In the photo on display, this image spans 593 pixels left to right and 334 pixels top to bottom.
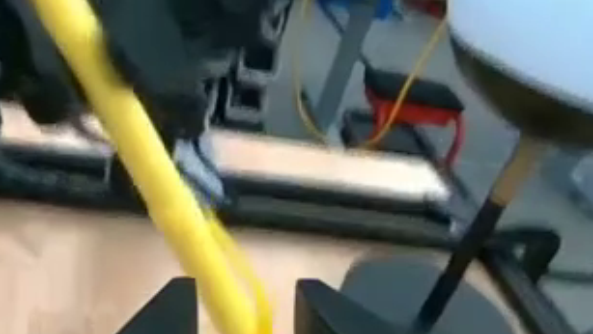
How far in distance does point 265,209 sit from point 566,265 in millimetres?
2069

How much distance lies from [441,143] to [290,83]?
2.193 feet

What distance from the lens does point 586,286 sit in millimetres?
2317

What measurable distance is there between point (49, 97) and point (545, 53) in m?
0.279

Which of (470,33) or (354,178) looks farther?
(354,178)

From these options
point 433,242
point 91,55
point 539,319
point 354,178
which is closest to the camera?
point 91,55

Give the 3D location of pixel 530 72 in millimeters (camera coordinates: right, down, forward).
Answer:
(125, -51, 374)

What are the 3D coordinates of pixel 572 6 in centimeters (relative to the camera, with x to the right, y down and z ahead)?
(14.0, -8.3, 35.8)

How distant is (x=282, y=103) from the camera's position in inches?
104.14

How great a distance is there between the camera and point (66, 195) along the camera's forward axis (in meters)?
0.536

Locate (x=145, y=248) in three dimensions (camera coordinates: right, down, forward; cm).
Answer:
(-13.3, 7.1, 53.2)

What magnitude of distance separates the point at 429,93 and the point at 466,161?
0.574 metres

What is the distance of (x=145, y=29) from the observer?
13.2cm

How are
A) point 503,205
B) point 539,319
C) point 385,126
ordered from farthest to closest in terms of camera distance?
point 385,126 > point 539,319 > point 503,205

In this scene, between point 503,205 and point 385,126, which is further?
point 385,126

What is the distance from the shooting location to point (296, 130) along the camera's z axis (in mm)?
2447

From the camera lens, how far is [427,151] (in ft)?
8.829

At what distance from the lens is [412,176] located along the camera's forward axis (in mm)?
783

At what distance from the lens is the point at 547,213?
2.720m

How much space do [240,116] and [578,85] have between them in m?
1.958

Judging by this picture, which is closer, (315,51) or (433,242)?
(433,242)

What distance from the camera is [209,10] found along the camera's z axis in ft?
0.592

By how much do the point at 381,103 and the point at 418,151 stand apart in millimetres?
337
